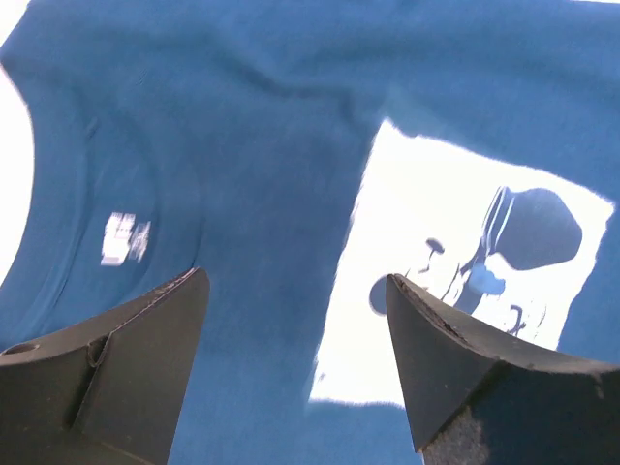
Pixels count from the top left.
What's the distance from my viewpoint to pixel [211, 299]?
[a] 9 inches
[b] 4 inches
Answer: [a]
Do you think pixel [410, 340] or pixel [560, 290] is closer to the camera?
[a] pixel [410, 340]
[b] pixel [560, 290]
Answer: [a]
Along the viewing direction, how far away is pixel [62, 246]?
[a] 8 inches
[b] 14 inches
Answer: [a]
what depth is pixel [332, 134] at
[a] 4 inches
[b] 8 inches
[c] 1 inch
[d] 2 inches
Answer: [b]
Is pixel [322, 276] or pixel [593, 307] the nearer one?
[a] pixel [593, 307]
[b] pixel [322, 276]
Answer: [b]
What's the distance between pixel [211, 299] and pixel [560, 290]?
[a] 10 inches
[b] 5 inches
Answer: [a]
